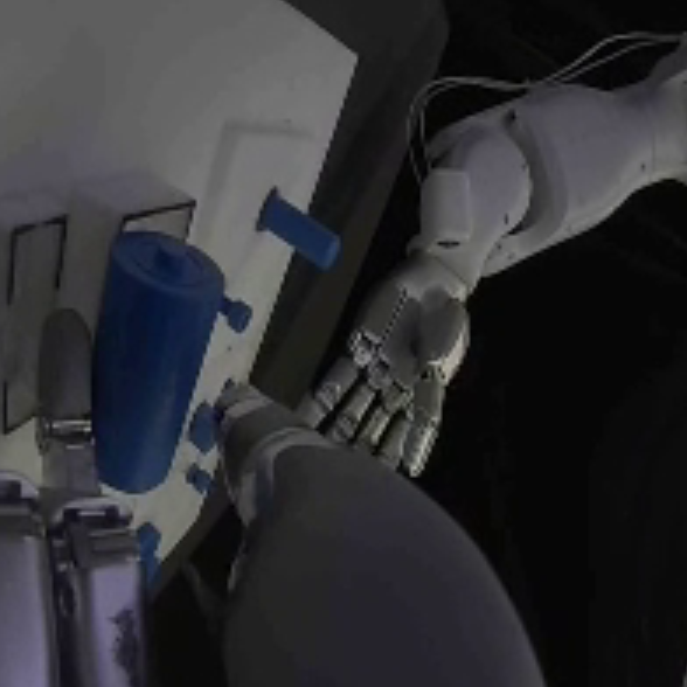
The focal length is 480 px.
Which lies at a shorter distance from the camera: pixel 1,1 or pixel 106,117?
pixel 1,1
What's the camera depth reading for pixel 169,1 in mm? Number only.
130
Is pixel 71,166 less than 50 millimeters away from where the picture was taken?
No.
Of pixel 159,103 and pixel 26,334, which is a longer way from the camera?
pixel 159,103
